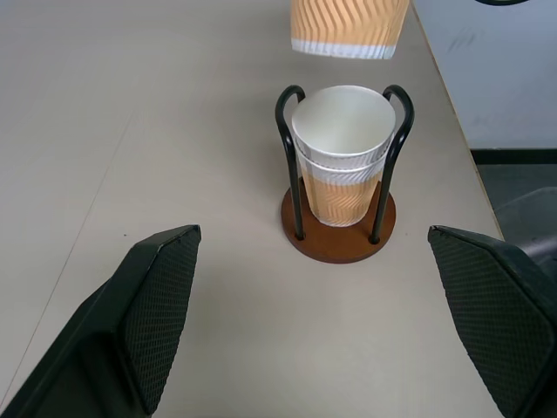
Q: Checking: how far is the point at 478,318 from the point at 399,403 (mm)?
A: 195 mm
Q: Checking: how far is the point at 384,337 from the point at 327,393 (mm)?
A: 60 mm
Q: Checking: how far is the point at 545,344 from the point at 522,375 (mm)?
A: 9 mm
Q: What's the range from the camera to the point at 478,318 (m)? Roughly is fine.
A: 0.08 m
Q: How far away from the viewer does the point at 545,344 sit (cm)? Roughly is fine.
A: 6 cm
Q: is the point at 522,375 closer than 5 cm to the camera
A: no
